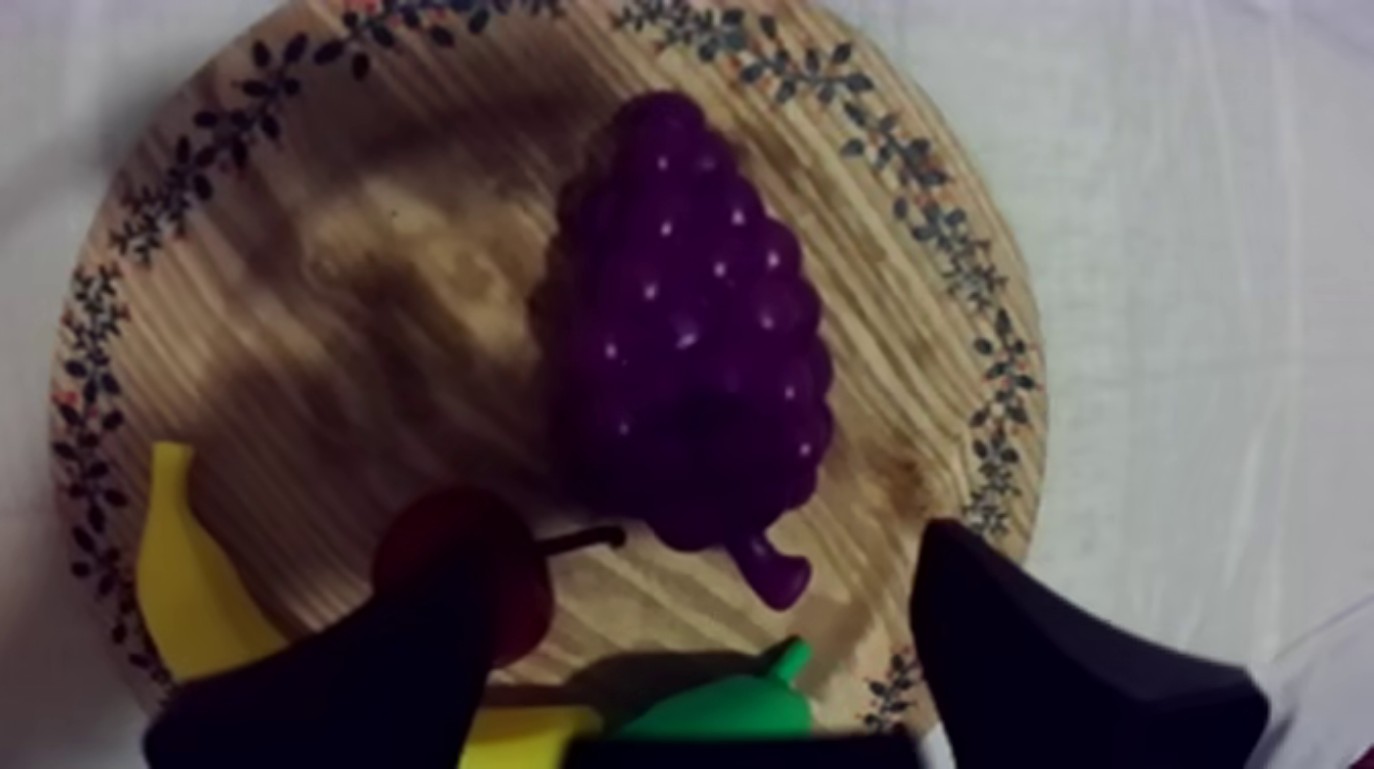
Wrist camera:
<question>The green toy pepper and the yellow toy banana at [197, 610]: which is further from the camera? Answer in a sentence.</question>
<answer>In this photo, of the green toy pepper and the yellow toy banana at [197, 610], the more distant one is the green toy pepper.</answer>
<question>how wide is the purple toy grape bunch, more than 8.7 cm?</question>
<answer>no</answer>
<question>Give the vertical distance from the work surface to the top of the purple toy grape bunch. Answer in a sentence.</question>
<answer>Measured up from the work surface, the highest point of the purple toy grape bunch is at 5.0 cm.</answer>
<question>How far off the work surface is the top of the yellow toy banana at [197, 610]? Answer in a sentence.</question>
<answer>The top of the yellow toy banana at [197, 610] is 3.5 cm above the work surface.</answer>
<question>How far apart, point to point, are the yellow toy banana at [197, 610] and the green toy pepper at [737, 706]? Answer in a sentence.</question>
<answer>Taking depth into account, the yellow toy banana at [197, 610] and the green toy pepper at [737, 706] are 16.2 cm apart.</answer>
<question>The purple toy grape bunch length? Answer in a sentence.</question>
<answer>The estimated length of the purple toy grape bunch is 10.8 cm.</answer>
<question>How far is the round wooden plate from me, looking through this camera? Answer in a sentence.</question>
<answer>The round wooden plate has a depth from the camera of 20.6 cm.</answer>
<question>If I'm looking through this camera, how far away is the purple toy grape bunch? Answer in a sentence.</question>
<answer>The estimated depth of the purple toy grape bunch from the camera is 18.5 cm.</answer>
